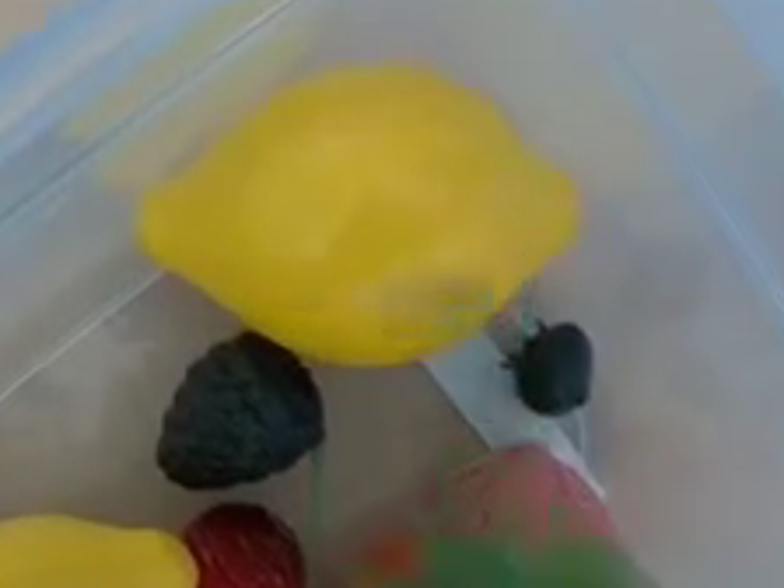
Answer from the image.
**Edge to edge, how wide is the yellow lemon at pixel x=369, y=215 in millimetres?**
About 47 mm

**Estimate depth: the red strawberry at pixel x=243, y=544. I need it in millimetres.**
About 180 mm

